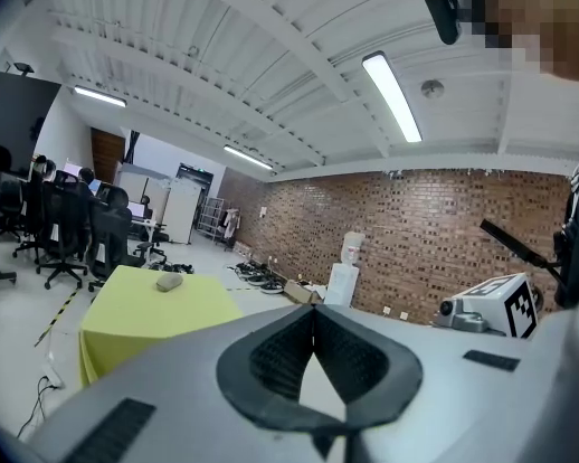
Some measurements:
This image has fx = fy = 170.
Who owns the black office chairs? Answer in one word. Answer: Unknown
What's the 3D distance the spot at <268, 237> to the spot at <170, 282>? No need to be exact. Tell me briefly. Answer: Around 3.7 m, point to point.
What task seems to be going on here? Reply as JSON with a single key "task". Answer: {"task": "unclear, but perhaps getting ready to pick something up with the gripper"}
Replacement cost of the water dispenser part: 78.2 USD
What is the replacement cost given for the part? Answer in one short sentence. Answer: The replacement cost given is 78.2 USD.
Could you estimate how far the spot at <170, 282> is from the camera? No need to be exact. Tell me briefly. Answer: Maybe 0.7 m.
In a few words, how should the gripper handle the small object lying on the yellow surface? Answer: Grasp gently from above
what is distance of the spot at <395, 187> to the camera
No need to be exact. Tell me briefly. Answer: Roughly 2.2 m.
